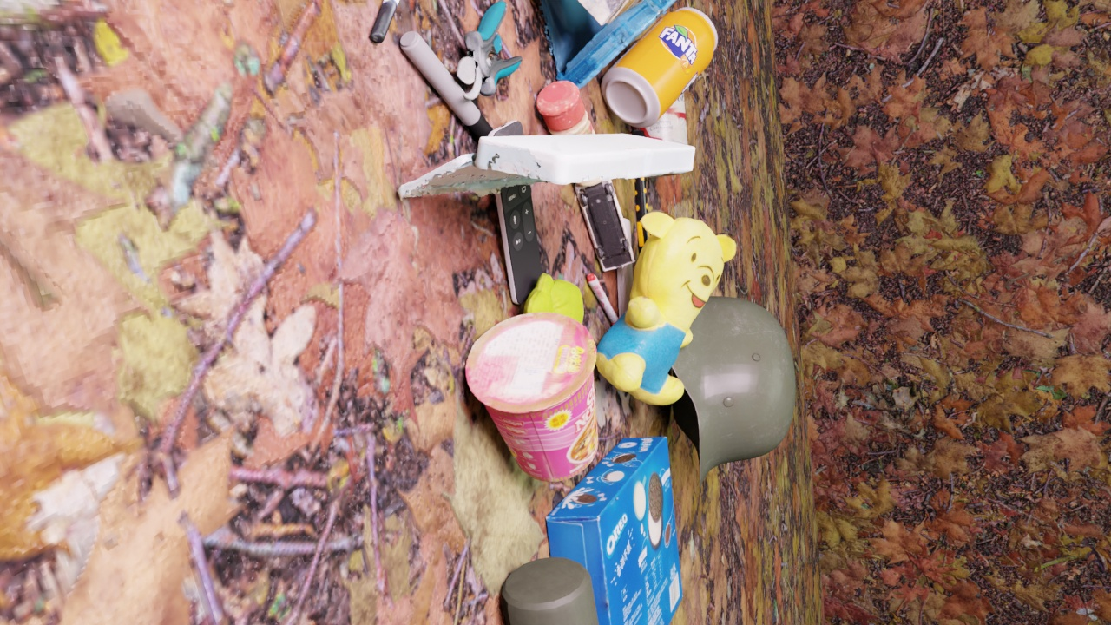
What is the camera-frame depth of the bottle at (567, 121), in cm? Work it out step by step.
Edge pixels: (551, 82), (589, 186)
Real size parallel to the image plane ≈ 10.6 cm
Size in the image = sqrt((589 - 551)^2 + (186 - 82)^2) = 111 px
Focal length ≈ 800 px
Distance = focal length * real size / size in the image = 800 * 10.6 / 111 = 76.4 cm
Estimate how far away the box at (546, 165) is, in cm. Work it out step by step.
Edge pixels: (405, 183), (694, 168)
Real size parallel to the image plane ≈ 20.1 cm
Size in the image = sqrt((694 - 405)^2 + (183 - 168)^2) = 289 px
Distance = focal length * real size / size in the image = 800 * 20.1 / 289 = 55.6 cm
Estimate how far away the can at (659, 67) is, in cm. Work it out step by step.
Edge pixels: (709, 18), (614, 113)
Real size parallel to the image plane ≈ 15.4 cm
Size in the image = sqrt((709 - 614)^2 + (113 - 18)^2) = 134 px
Distance = focal length * real size / size in the image = 800 * 15.4 / 134 = 91.9 cm
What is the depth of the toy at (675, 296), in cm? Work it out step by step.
Edge pixels: (694, 218), (629, 394)
Real size parallel to the image plane ≈ 20.2 cm
Size in the image = sqrt((694 - 629)^2 + (394 - 218)^2) = 188 px
Distance = focal length * real size / size in the image = 800 * 20.2 / 188 = 86.0 cm
